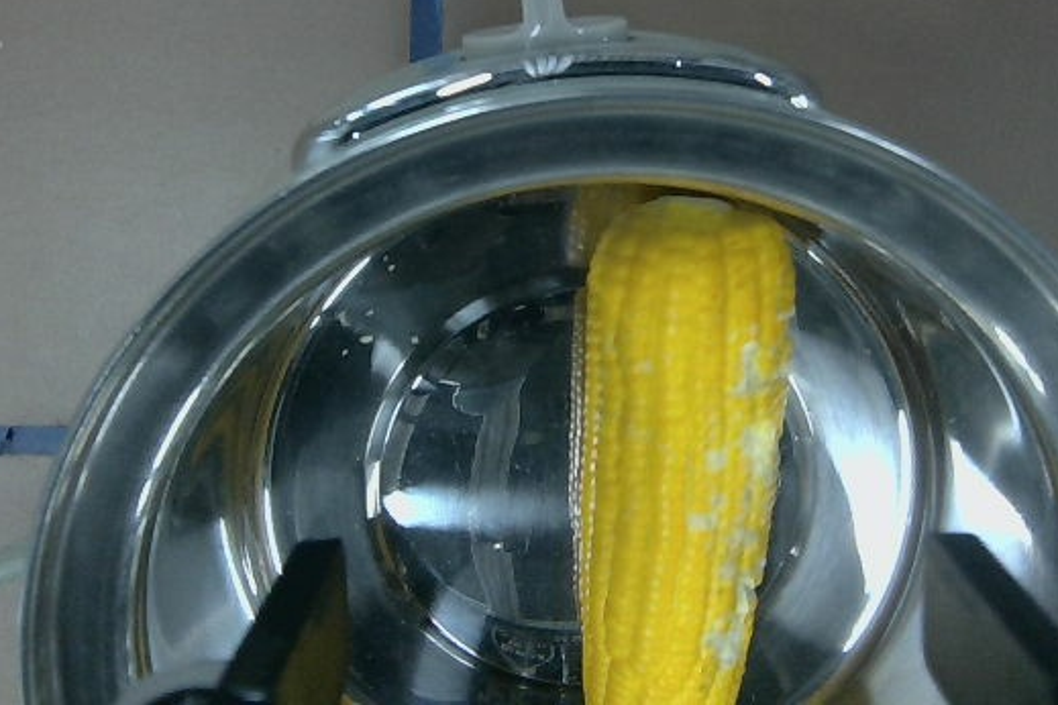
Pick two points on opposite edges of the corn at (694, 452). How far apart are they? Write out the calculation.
Real span: about 4.9 cm
Endpoints: (579, 447), (778, 456)
Span in pixels = sqrt((778 - 579)^2 + (456 - 447)^2) = 199 px
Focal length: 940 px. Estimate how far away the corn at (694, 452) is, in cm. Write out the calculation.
Distance = focal length * real span / span in pixels = 940 * 4.9 / 199 = 23.1 cm
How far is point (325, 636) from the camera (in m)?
0.13
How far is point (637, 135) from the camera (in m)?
0.18
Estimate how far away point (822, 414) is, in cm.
27.7
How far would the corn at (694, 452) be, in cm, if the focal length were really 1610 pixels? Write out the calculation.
Distance = focal length * real span / span in pixels = 1610 * 4.9 / 199 = 39.6 cm
